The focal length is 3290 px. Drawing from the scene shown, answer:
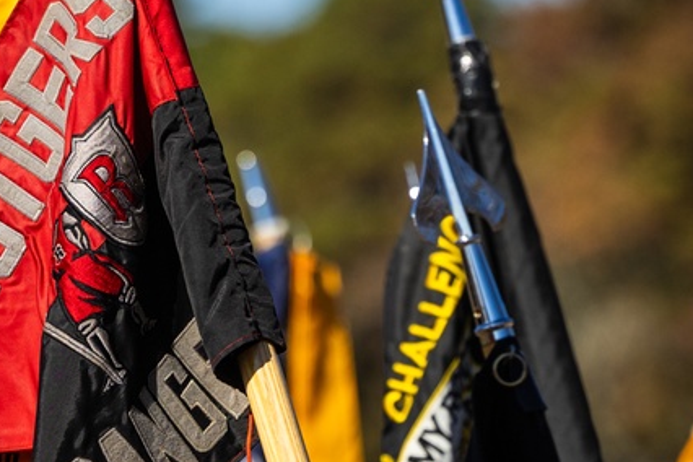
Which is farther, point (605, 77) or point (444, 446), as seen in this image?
point (605, 77)

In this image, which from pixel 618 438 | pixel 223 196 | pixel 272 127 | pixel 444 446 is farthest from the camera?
pixel 272 127

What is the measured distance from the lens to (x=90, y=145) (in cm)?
483

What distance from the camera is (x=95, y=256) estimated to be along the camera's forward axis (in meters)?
4.75

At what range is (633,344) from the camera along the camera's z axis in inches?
1227

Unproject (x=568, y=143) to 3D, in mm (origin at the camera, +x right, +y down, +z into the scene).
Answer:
(2254, -884, 33491)

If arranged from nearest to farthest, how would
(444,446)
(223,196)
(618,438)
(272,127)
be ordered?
(223,196)
(444,446)
(618,438)
(272,127)

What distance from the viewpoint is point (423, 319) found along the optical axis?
599 cm

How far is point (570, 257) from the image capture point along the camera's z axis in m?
32.1

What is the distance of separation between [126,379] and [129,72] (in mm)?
495

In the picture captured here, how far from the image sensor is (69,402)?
463 cm

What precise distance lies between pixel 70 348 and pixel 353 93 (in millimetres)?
31780

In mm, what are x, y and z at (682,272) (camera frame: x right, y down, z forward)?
(3250, 401, 31966)

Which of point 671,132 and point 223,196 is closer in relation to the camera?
point 223,196

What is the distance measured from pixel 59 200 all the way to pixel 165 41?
29 cm

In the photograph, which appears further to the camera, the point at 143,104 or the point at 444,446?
the point at 444,446

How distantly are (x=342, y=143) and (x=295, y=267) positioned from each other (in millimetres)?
25152

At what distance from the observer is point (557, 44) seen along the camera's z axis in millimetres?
36072

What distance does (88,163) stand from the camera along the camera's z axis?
4824mm

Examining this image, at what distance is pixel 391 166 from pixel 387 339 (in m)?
28.0

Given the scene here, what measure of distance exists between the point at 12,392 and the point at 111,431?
0.36 m

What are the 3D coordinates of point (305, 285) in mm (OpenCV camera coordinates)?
(-118, 155, 9362)

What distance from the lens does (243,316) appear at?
4.34m
